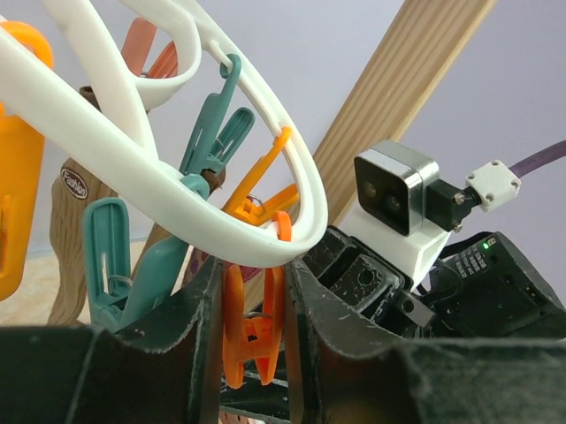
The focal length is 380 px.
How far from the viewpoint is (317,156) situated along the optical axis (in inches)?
11.92

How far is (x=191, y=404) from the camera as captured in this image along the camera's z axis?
0.07 meters

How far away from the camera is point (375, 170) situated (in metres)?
0.21

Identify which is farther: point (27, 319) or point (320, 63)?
point (320, 63)

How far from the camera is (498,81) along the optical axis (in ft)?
2.25

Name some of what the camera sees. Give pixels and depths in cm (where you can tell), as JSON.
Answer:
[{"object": "orange clip", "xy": [249, 340], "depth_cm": 12.8}, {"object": "teal clip", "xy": [105, 257]}]

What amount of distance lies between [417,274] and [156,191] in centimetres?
16.6

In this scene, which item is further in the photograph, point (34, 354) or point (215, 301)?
point (215, 301)

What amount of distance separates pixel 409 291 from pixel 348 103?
0.472ft

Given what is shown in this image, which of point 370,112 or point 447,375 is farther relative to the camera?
point 370,112

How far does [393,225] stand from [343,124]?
102 millimetres

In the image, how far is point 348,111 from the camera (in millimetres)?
284

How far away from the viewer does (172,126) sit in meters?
0.58

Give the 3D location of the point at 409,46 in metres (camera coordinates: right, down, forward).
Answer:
(0.081, -0.107, 0.252)

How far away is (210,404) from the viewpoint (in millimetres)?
101

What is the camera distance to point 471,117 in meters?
0.72

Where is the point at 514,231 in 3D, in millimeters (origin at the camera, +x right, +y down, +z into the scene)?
(406, 35, 700)

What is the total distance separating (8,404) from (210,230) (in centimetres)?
6.4
